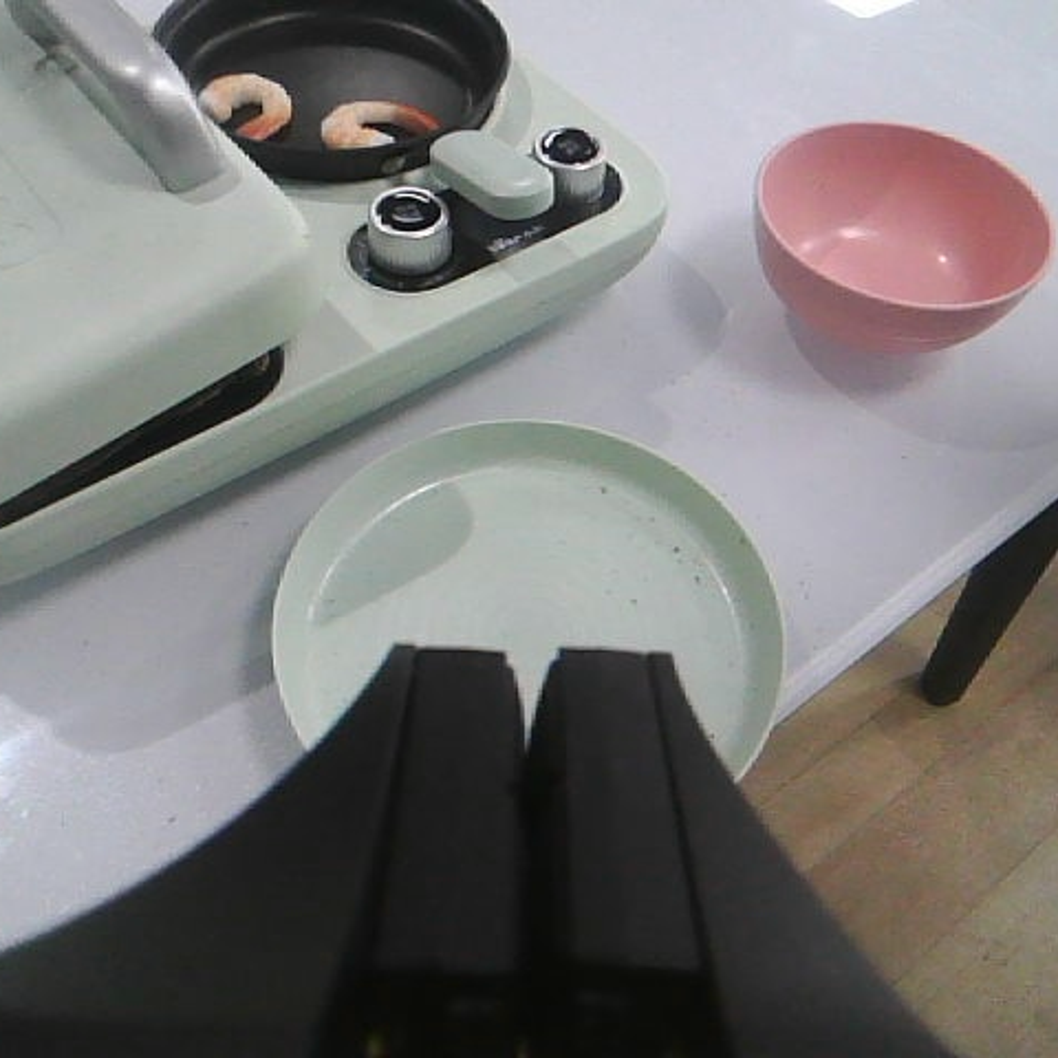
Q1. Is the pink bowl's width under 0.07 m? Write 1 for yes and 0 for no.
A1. 0

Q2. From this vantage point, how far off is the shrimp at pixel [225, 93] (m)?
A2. roughly 0.50 m

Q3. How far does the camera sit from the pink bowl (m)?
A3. roughly 0.55 m

